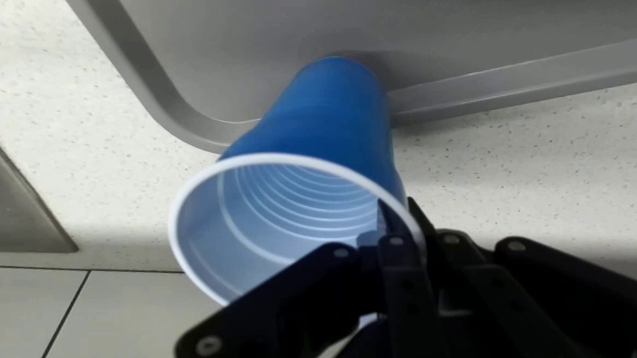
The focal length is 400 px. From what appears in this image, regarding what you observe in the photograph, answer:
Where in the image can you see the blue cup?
(329, 112)

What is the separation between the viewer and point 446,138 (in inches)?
11.69

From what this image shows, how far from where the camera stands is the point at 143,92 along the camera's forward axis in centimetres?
26.5

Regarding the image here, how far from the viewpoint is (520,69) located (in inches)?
9.74

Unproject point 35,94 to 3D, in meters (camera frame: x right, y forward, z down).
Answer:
(-0.205, 0.294, -0.061)

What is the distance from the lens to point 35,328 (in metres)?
0.420

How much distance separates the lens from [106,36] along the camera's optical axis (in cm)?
23.7

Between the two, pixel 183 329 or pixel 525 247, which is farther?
pixel 183 329

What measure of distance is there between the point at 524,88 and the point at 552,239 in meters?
0.194

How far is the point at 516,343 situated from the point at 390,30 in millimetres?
202

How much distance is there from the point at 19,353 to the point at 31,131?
237mm

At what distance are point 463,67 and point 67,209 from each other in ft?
1.231

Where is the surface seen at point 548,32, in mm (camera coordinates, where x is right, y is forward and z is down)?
(136, 232, -87)

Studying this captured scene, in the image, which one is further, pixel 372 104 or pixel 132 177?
pixel 132 177

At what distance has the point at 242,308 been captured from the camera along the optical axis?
0.096 meters

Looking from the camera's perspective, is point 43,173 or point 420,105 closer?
point 420,105

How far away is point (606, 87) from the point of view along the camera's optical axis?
239mm

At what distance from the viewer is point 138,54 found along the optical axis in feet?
0.828
